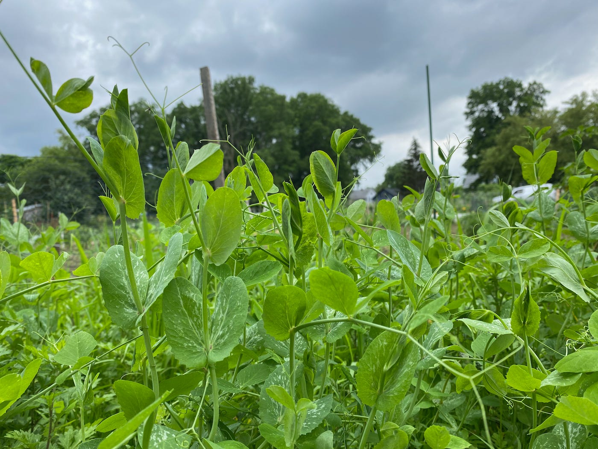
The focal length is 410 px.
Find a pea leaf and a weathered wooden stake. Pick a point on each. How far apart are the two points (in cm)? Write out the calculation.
Pea leaf: at (125, 174), depth ≈ 33.9 cm
Weathered wooden stake: at (210, 114), depth ≈ 272.0 cm
Gap across the image ≈ 81.1 cm
Depth gap = 272.0 - 33.9 = 238.1 cm
Distance = √(gap across the image² + depth gap²) = √(81.1² + 238.1²) = 251.5 cm
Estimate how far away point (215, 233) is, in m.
0.34
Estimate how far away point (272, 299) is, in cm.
34.9
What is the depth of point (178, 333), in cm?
34.7
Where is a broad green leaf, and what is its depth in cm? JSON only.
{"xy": [185, 323], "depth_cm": 35.0}
